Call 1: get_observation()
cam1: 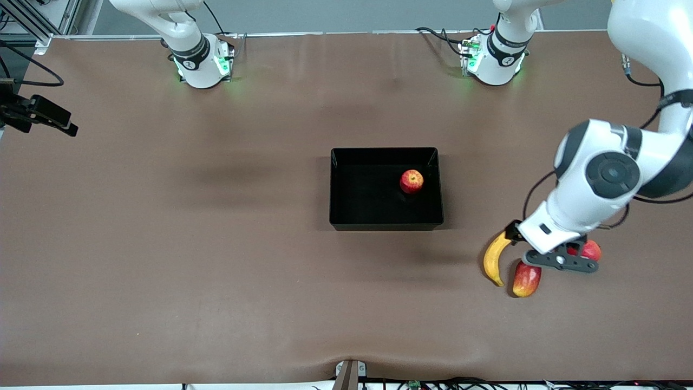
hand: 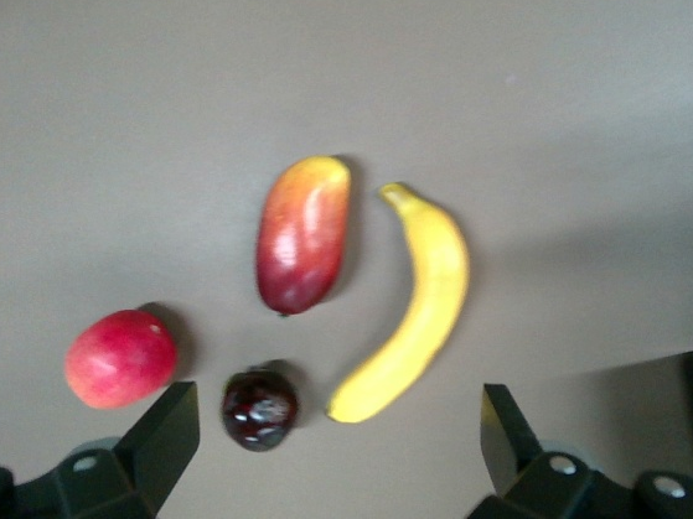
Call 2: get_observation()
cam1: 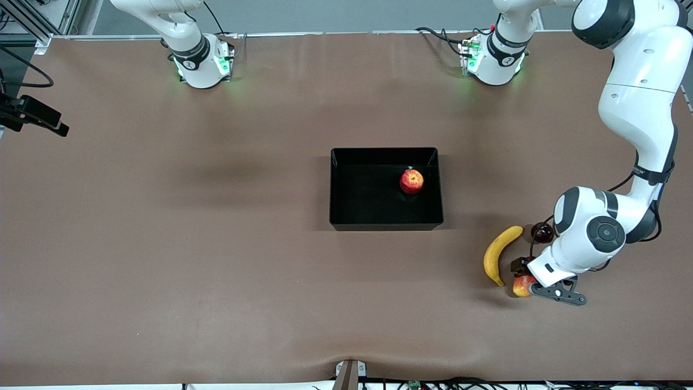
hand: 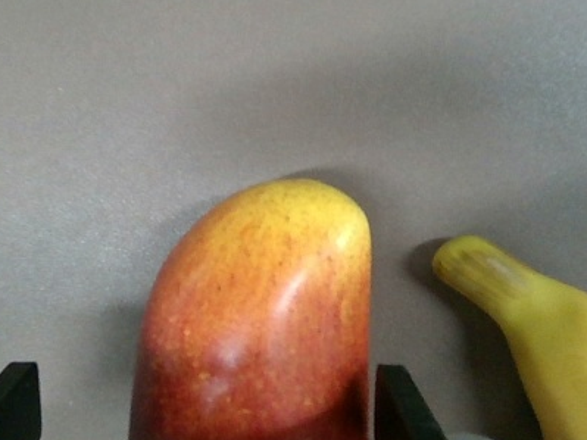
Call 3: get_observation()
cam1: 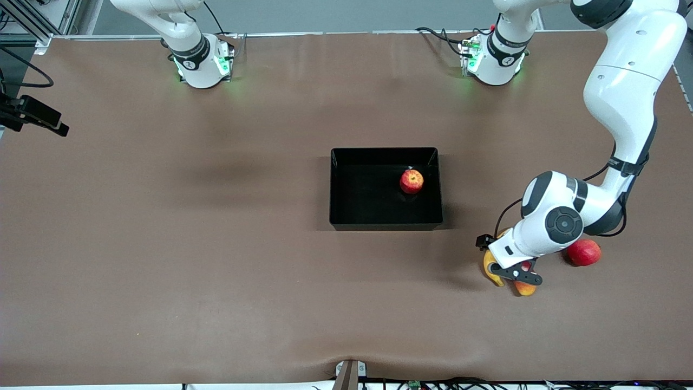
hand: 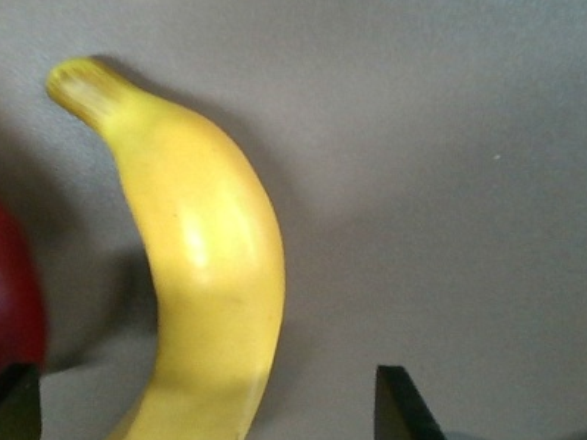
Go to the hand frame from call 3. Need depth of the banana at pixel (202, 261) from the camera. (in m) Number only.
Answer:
0.152
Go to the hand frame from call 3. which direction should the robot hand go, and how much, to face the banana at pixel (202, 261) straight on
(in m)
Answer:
0.000 left, then 0.041 up
